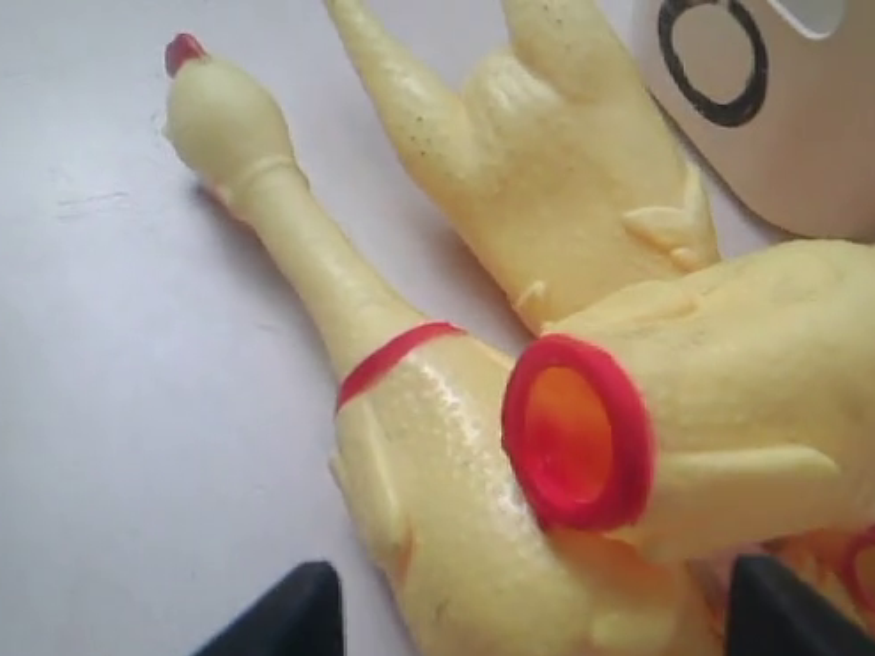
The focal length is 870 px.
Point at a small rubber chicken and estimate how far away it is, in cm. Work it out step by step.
Position in the image: (553, 164)
Edge pixels: (423, 189), (633, 64)
Size in pixels = √((633 - 423)² + (189 - 64)²) = 244 px
True size ≈ 8.8 cm
Depth = focal length · true size / size in pixels = 870 · 8.8 / 244 = 31.4 cm
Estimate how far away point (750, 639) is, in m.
0.109
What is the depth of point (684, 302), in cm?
22.9
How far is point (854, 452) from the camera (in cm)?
21.9
